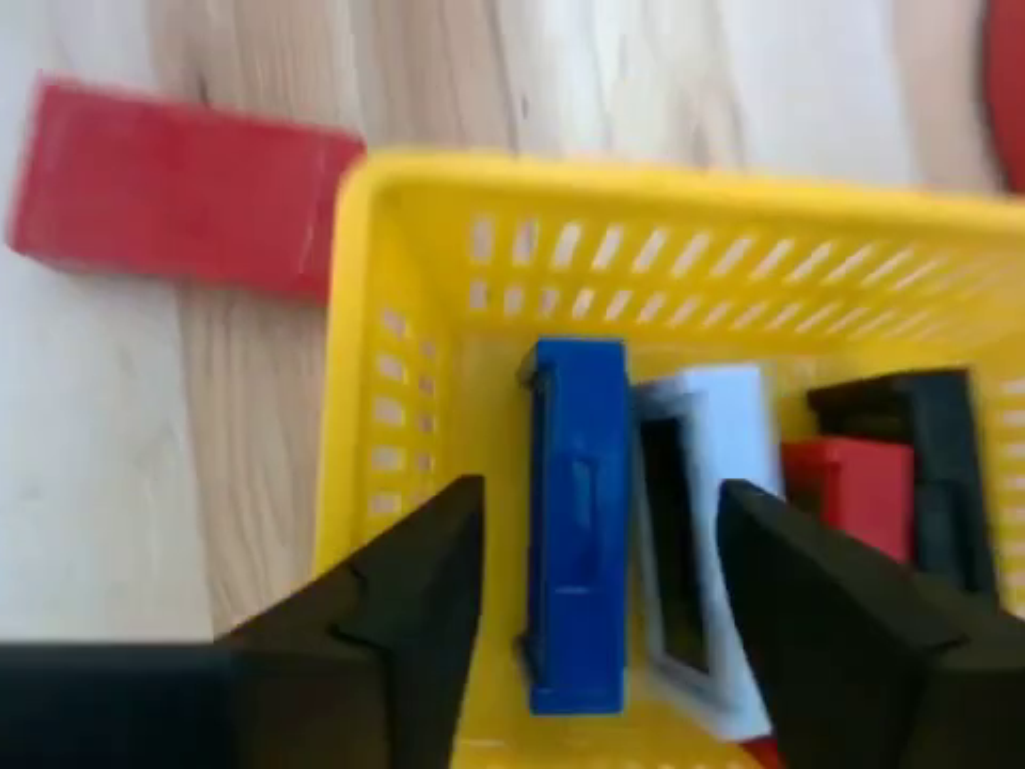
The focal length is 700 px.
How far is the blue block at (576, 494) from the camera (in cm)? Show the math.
Actual size ≈ 5.8 cm
Edges: (576, 340), (576, 714)
Size in pixels = 714 − 340 = 374 px
Depth = focal length × actual size / size in pixels = 700 × 5.8 / 374 = 10.9 cm
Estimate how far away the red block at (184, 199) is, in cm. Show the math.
Actual size ≈ 3.3 cm
Edges: (170, 276), (201, 110)
Size in pixels = √((201 − 170)² + (276 − 110)²) = 169 px
Depth = focal length × actual size / size in pixels = 700 × 3.3 / 169 = 13.7 cm
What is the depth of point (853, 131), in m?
0.167
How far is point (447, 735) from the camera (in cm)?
8.4
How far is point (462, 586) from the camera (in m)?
0.087
